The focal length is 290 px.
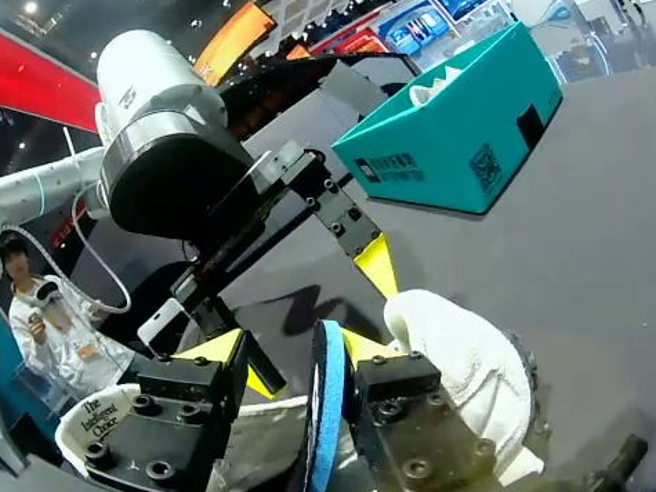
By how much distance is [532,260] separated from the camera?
20.7 centimetres

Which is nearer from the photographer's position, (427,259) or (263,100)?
(427,259)

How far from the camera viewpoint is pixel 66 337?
893 millimetres

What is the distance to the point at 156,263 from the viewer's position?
86.63 inches

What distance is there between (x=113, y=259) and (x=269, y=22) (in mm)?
6063

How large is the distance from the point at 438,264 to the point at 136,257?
2509 mm

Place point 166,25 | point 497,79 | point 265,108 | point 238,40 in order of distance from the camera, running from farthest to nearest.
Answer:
point 238,40 > point 166,25 > point 265,108 > point 497,79

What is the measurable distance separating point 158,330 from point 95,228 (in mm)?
1116

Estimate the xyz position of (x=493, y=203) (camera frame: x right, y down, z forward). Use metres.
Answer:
(0.198, -0.046, 0.305)

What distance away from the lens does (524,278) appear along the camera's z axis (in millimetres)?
203

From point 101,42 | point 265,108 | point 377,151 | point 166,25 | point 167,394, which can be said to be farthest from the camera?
point 166,25

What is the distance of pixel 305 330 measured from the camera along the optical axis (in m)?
0.380

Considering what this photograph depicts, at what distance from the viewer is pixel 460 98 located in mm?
266

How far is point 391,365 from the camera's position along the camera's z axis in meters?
0.084

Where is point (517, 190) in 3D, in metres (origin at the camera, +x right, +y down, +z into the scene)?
(0.224, -0.060, 0.287)

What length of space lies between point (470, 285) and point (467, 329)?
16.8 cm

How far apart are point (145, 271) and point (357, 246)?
100.28 inches

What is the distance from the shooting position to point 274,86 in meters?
2.406

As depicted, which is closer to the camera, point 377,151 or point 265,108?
point 377,151

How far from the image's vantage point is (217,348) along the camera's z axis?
98 millimetres

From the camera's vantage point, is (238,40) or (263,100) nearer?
(263,100)

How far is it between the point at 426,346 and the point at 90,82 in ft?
21.765

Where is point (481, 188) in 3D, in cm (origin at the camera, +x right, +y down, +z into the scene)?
(17.5, -6.1, 29.5)
